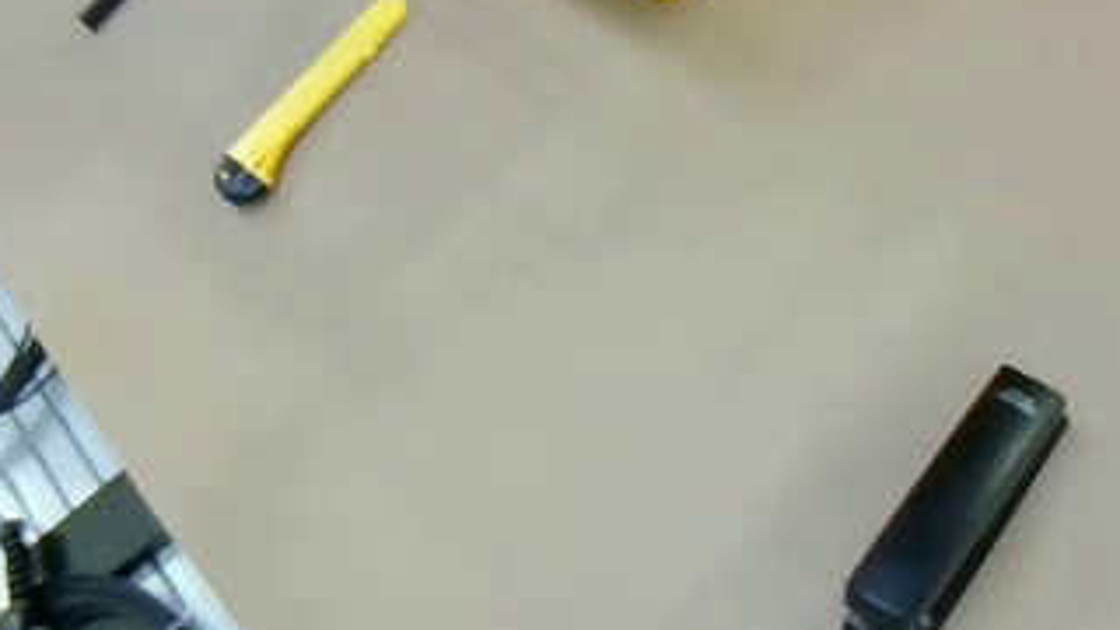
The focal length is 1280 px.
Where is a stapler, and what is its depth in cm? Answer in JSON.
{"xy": [953, 519], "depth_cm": 43.8}
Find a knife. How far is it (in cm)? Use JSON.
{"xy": [313, 103], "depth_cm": 68.4}
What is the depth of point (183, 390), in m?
0.690
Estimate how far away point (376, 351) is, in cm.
64.3
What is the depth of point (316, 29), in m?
0.745
